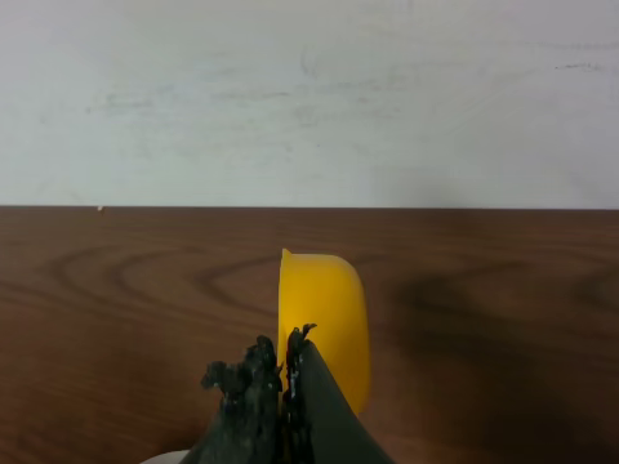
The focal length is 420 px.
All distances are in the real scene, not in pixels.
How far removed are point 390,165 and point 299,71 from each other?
0.124 meters

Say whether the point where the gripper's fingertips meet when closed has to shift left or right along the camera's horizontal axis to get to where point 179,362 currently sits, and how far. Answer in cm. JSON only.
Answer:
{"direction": "left", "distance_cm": 10.6}

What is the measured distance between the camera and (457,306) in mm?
358

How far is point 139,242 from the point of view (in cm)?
47.4

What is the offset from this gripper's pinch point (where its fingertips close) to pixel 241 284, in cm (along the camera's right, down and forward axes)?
(-5.8, 1.7, 31.3)

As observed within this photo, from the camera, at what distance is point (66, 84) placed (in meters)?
0.397

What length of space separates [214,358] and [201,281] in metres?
0.090

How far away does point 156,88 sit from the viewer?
15.11 inches

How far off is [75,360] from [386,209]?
34.1 cm

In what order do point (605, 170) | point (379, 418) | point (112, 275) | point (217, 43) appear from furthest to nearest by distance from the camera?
point (112, 275) > point (605, 170) > point (217, 43) > point (379, 418)

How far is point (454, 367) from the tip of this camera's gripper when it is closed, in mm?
266

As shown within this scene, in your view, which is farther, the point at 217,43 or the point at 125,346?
the point at 125,346

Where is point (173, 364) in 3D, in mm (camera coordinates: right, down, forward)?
(-120, 117, 359)

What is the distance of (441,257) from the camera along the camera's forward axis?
39.4cm

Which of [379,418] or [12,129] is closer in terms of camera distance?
[379,418]

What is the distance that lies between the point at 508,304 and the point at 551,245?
0.077 metres

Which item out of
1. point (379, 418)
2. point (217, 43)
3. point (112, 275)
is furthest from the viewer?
point (112, 275)

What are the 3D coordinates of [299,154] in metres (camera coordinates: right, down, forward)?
(-0.010, -0.077, 0.413)

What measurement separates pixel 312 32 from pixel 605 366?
322 millimetres

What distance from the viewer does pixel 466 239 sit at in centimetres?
40.3

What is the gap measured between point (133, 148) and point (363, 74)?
0.260m

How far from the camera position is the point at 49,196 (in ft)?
1.767

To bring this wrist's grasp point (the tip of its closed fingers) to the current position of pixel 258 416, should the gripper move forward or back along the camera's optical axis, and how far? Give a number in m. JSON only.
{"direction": "back", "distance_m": 0.026}

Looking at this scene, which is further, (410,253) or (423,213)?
(423,213)

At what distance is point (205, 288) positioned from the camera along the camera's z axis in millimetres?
413

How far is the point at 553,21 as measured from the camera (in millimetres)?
298

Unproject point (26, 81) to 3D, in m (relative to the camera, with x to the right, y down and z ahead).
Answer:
(-0.292, -0.155, 0.403)
